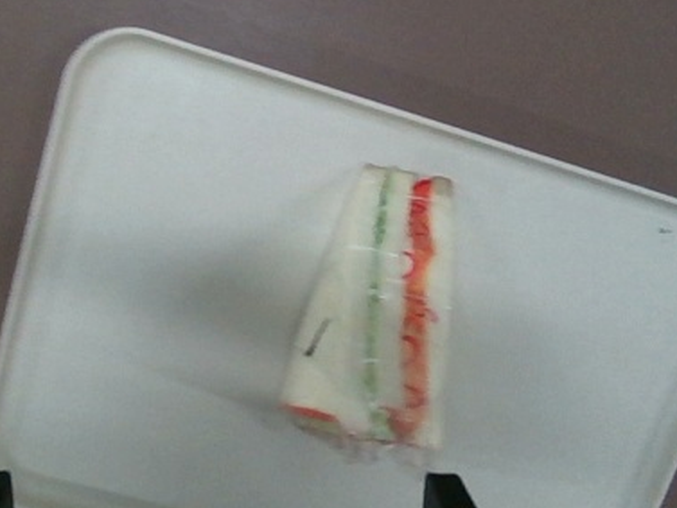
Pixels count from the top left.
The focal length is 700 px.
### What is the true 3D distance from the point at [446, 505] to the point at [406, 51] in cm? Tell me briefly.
approx 27.4cm

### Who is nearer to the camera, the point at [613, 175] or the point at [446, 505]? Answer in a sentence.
It's the point at [446, 505].

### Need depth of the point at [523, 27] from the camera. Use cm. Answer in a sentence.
That's 36.5cm.

